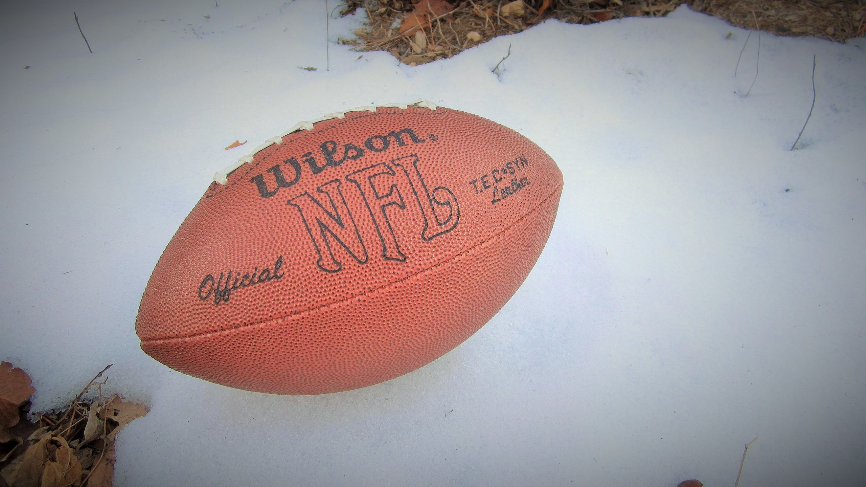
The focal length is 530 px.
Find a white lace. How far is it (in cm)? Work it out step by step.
Position in the image: (309, 126)
Endpoints: (214, 174), (427, 100)
Span in pixels = sqrt((427 - 214)^2 + (174 - 100)^2) = 225 px
Real span: about 14.5 cm
Depth = focal length * real span / span in pixels = 530 * 14.5 / 225 = 34.2 cm
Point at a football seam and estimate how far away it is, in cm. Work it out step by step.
Position in the image: (359, 294)
Endpoints: (141, 343), (560, 191)
Span in pixels = sqrt((560 - 141)^2 + (343 - 191)^2) = 446 px
Real span: about 26.4 cm
Depth = focal length * real span / span in pixels = 530 * 26.4 / 446 = 31.4 cm
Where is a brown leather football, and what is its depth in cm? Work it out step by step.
Position in the image: (350, 249)
Endpoints: (138, 336), (554, 166)
Span in pixels = sqrt((554 - 138)^2 + (336 - 166)^2) = 449 px
Real span: about 26.5 cm
Depth = focal length * real span / span in pixels = 530 * 26.5 / 449 = 31.3 cm
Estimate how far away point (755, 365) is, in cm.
41.3
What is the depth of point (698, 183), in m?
0.52
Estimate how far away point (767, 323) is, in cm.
43.4
